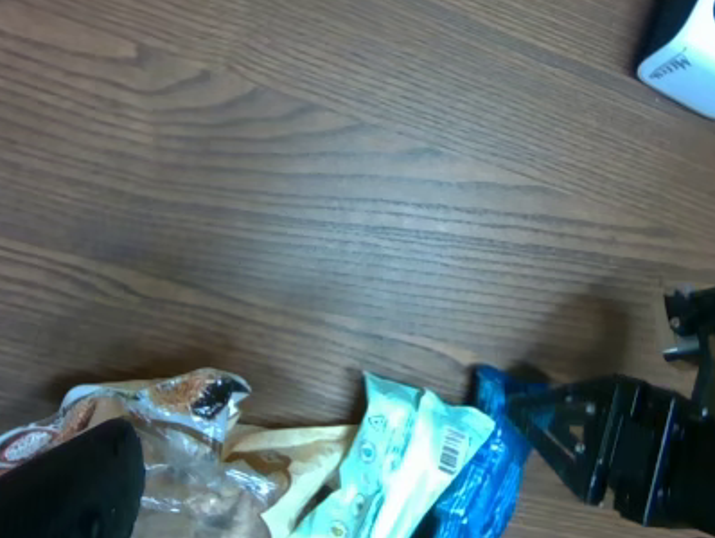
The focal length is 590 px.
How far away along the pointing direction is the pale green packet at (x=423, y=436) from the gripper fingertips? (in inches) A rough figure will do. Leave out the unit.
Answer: 7
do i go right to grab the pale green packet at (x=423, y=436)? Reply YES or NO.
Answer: NO
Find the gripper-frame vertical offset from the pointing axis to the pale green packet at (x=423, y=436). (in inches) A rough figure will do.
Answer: down: 7
